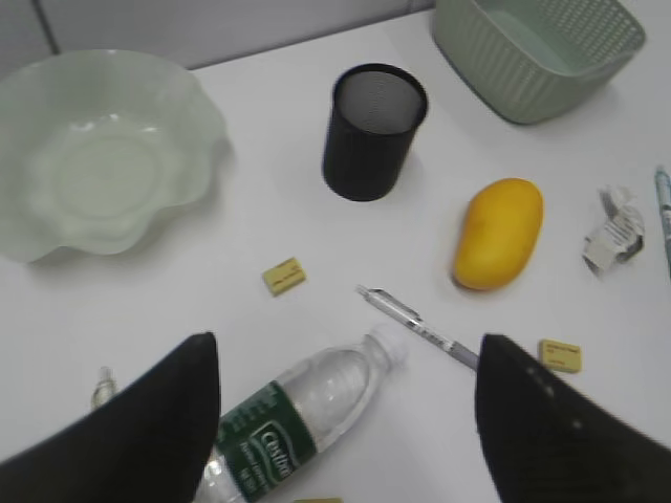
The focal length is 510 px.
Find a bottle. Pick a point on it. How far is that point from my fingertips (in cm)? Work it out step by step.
Where the fingertips would meet: pixel (345, 368), depth ≈ 12.0 cm
Bottle: pixel (305, 419), depth ≈ 34.2 cm
Forward = object depth - fingertip depth = 34.2 - 12.0 = 22.2 cm
Right of the fingertips ≈ -2.2 cm
Down from the fingertips ≈ 9.2 cm
Distance = √(forward² + right² + down²) = √(22.2² + (-2.2)² + 9.2²) = 24.1 cm
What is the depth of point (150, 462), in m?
0.08
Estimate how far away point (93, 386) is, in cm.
38.7
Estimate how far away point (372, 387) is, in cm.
37.7
